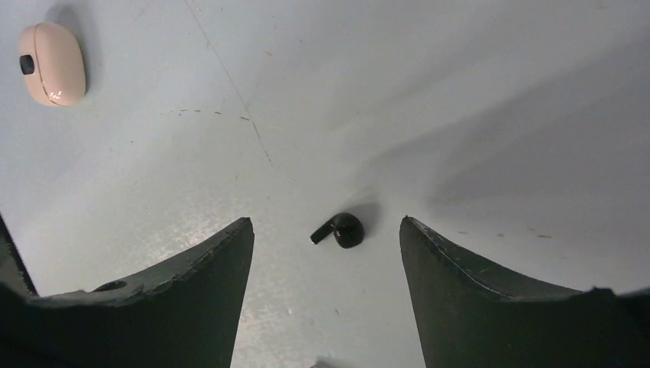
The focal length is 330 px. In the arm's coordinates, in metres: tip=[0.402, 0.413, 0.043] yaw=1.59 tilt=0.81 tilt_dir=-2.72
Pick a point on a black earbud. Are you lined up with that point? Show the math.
Black earbud: pixel (344, 225)
Where the gripper would land if lowered vertically: (344, 211)
Error right in the image: about 0.001 m
Error up in the image: about -0.006 m
Image right, in the arm's axes = (cos(yaw), sin(yaw)) = (cos(1.59), sin(1.59)) = (-0.019, 1.000)
Image up, in the arm's axes = (-sin(yaw), cos(yaw)) = (-1.000, -0.019)
Move = error right * image right + error up * image up = 0.001 * (-0.019, 1.000) + (-0.006) * (-1.000, -0.019) = (0.006, 0.001) m
New position = tip + move = (0.402, 0.413) + (0.006, 0.001) = (0.408, 0.414) m
Distance to move = sqrt(0.006^2 + 0.001^2) = 0.006 m
Lined up (within 0.02 m)? 0.006 < 0.02, so yes
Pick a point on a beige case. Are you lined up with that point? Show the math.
Beige case: pixel (55, 82)
Where the gripper would land if lowered vertically: (344, 211)
Error right in the image: about -0.196 m
Error up in the image: about 0.074 m
Image right, in the arm's axes = (cos(yaw), sin(yaw)) = (cos(1.59), sin(1.59)) = (-0.019, 1.000)
Image up, in the arm's axes = (-sin(yaw), cos(yaw)) = (-1.000, -0.019)
Move = error right * image right + error up * image up = -0.196 * (-0.019, 1.000) + 0.074 * (-1.000, -0.019) = (-0.070, -0.197) m
New position = tip + move = (0.402, 0.413) + (-0.070, -0.197) = (0.332, 0.216) m
Distance to move = sqrt((-0.070)^2 + (-0.197)^2) = 0.209 m
Lined up (within 0.02 m)? 0.209 >= 0.02, so no
